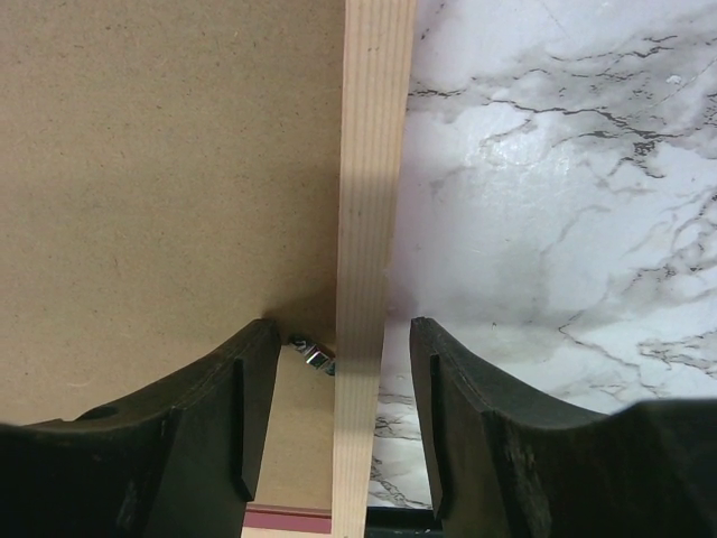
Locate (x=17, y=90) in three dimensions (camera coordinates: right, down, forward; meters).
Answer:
(-0.096, -0.050, 0.121)

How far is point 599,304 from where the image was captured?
15.3cm

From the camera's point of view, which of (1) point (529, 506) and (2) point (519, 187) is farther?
(2) point (519, 187)

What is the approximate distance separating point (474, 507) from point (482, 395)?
19 mm

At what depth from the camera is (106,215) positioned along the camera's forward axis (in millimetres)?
139

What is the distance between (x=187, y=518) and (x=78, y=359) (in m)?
0.124

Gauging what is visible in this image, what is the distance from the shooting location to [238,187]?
134mm

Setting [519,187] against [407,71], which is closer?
[407,71]

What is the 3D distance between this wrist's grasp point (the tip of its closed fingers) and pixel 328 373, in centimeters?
2.7

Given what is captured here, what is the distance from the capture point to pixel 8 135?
0.127 meters

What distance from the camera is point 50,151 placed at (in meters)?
0.129

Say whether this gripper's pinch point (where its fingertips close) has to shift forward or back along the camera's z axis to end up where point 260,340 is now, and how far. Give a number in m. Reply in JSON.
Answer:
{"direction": "back", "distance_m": 0.026}

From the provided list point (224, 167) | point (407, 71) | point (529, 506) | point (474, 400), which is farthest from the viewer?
point (224, 167)

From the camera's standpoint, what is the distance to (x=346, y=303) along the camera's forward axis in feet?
0.453

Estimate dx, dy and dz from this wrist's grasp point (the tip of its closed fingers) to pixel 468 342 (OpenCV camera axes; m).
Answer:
(0.046, 0.007, 0.015)

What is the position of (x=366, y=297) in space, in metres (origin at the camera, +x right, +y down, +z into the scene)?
(0.002, 0.008, 0.138)

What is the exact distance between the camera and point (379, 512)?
0.738 ft

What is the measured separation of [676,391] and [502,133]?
0.428ft

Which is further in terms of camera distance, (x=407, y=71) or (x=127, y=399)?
(x=407, y=71)

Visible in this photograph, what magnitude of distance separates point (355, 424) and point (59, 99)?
0.141 m

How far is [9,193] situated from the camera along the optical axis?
136 millimetres

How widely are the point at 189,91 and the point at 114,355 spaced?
106 millimetres

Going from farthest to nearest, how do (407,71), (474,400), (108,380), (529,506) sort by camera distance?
(108,380) > (407,71) > (474,400) > (529,506)

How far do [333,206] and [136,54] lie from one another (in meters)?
0.066

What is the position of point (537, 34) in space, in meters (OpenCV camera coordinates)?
(0.045, -0.060, 0.111)

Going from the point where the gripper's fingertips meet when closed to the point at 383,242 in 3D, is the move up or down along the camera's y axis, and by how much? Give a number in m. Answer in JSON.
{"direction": "up", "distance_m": 0.028}

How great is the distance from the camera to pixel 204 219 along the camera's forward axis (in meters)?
0.139
